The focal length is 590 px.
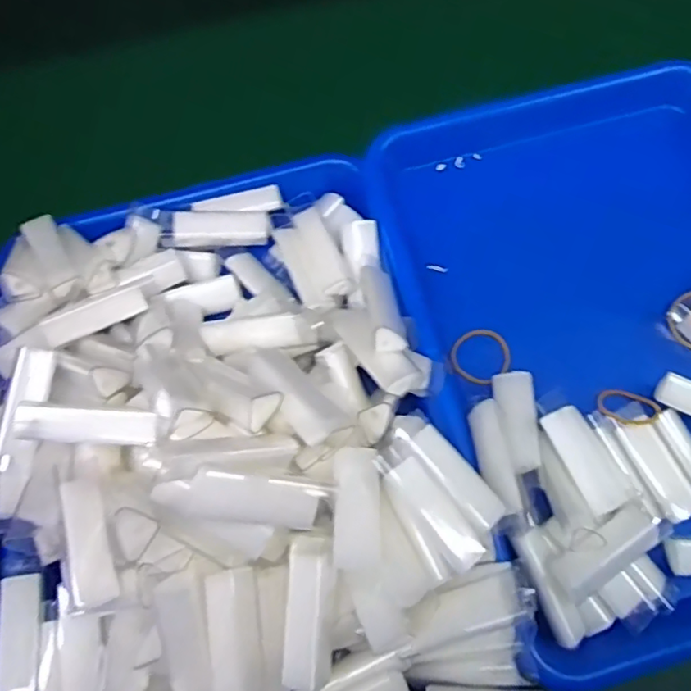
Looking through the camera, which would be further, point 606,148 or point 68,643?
point 606,148

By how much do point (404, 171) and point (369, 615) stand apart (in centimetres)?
26.6

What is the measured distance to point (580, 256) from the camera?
15.31 inches

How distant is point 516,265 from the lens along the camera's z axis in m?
0.39

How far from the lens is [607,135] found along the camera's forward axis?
0.39m

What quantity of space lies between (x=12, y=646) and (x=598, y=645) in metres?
0.28

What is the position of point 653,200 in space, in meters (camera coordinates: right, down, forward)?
(0.205, -0.097, 0.378)

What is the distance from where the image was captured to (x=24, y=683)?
301 mm

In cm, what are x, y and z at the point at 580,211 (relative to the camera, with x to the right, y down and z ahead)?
(16.1, -9.2, 39.2)

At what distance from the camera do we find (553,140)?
1.293 ft

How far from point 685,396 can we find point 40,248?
0.38 m

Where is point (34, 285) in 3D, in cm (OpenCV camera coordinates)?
(-17.7, -3.5, 35.1)

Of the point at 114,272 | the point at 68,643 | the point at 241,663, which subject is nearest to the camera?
the point at 241,663

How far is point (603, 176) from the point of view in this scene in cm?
38.8

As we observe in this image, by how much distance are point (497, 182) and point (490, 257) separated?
56mm

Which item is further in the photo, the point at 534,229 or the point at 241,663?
the point at 534,229

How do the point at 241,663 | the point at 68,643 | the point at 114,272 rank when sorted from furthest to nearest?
the point at 114,272
the point at 68,643
the point at 241,663

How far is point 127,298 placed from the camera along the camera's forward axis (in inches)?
13.81

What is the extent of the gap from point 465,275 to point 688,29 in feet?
1.70

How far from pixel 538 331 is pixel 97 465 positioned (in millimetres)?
260

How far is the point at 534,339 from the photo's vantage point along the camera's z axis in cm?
36.6

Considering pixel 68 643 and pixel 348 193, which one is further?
pixel 348 193

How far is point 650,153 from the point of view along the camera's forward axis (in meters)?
0.38
